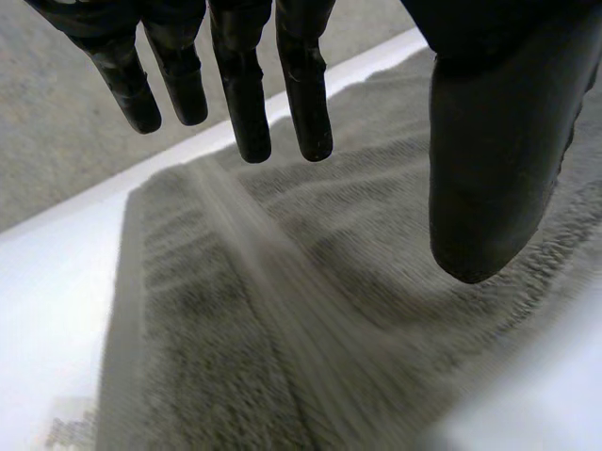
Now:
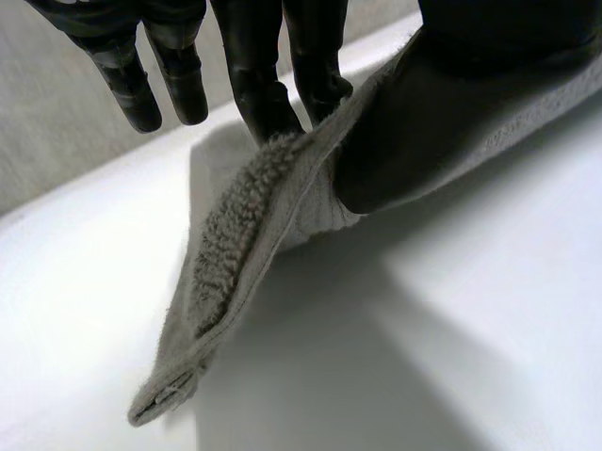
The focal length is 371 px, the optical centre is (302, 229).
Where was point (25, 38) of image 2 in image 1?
out of view
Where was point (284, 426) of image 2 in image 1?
out of view
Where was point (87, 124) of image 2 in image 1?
[23, 171]
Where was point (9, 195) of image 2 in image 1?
out of view
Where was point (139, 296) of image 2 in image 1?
[64, 357]
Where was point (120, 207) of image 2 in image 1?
[53, 258]
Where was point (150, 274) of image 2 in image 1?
[78, 332]
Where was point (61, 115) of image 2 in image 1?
out of view
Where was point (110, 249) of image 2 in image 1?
[37, 306]
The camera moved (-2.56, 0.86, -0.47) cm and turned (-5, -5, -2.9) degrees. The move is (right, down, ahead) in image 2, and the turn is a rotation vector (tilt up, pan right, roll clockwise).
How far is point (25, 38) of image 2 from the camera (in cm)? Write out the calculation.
Same point in image 1: out of view, so can't triangulate
Depth ~ 52.4 cm
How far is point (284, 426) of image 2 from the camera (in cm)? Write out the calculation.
Same point in image 1: out of view, so can't triangulate
Depth ~ 20.9 cm
